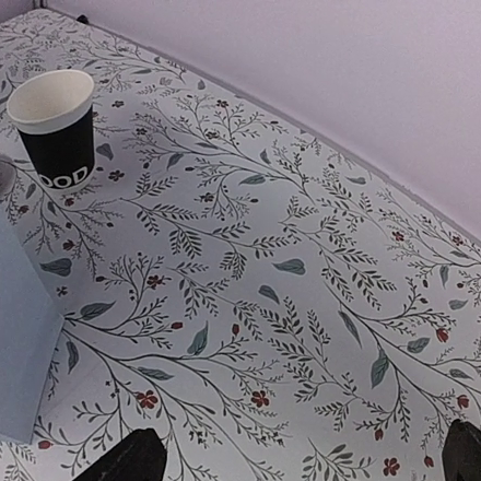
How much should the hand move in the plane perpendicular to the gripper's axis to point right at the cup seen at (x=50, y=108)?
Left 25.0 cm, then up 9.8 cm.

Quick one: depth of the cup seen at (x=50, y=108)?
29.9 cm.

